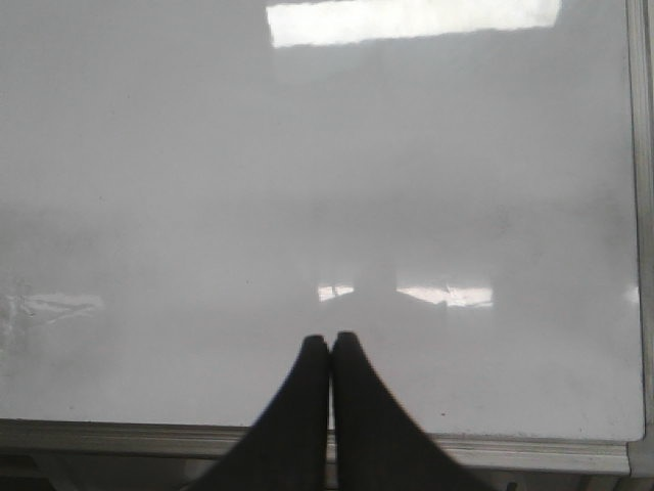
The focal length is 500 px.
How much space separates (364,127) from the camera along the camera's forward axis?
32.0cm

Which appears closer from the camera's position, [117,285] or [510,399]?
[510,399]

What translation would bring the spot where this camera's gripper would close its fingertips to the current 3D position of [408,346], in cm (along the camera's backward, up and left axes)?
(-19.6, -3.8, -4.7)

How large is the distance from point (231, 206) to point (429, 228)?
12.8 cm

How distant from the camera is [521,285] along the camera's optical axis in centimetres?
30.8

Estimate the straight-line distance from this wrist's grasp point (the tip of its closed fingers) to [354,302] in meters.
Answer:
0.20

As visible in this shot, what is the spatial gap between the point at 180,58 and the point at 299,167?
10.7 centimetres

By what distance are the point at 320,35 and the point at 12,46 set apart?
0.21 m

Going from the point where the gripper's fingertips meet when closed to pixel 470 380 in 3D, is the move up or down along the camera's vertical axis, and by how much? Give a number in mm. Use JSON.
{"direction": "down", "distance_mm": 57}

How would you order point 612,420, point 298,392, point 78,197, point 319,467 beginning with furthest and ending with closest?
1. point 78,197
2. point 612,420
3. point 298,392
4. point 319,467

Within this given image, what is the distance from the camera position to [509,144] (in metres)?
0.31

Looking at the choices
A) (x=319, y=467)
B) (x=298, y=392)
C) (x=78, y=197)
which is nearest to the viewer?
(x=319, y=467)

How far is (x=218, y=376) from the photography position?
1.060 feet

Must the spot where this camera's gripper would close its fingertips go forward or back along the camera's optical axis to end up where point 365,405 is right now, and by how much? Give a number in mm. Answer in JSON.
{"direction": "back", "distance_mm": 36}

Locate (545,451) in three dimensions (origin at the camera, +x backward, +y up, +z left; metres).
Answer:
(-0.302, -0.129, -0.128)

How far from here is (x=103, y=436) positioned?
1.069 feet

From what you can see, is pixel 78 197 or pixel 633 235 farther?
pixel 78 197

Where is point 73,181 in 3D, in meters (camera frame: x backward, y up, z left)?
(-0.337, 0.036, 0.172)

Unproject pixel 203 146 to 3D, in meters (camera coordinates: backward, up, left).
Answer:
(-0.329, 0.058, 0.084)

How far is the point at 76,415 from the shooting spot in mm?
330

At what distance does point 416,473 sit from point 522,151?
0.28 m

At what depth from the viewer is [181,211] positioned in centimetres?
32.9

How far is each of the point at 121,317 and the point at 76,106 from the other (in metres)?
0.14

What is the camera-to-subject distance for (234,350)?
12.71 inches

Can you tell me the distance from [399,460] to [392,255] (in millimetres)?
252

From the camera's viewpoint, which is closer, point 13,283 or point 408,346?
point 408,346

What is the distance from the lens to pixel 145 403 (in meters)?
0.33
